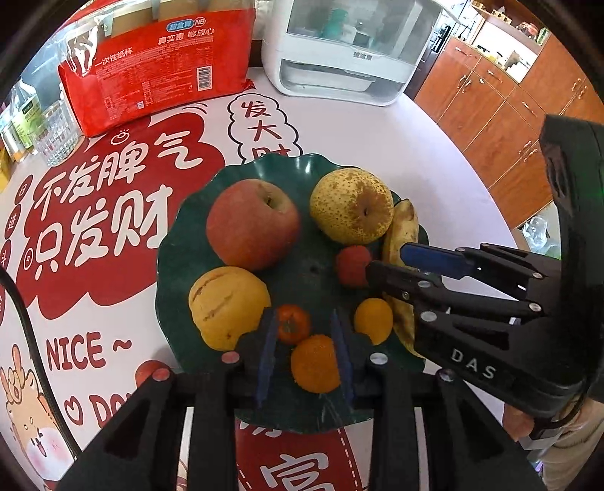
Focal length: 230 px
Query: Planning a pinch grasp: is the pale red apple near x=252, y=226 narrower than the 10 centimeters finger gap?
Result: Yes
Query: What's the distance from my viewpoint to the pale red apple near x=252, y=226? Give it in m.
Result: The camera is separated from the pale red apple near x=252, y=226 by 0.139 meters.
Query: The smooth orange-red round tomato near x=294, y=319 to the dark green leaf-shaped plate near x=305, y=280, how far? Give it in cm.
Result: The dark green leaf-shaped plate near x=305, y=280 lies at a distance from the smooth orange-red round tomato near x=294, y=319 of about 4.7 centimeters.
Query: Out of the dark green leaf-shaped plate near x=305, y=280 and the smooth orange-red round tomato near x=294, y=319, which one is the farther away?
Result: Of the two, the dark green leaf-shaped plate near x=305, y=280 and the smooth orange-red round tomato near x=294, y=319, the farther is the dark green leaf-shaped plate.
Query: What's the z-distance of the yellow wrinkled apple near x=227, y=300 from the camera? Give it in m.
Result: Seen from the camera, the yellow wrinkled apple near x=227, y=300 lies at a depth of 0.120 meters.
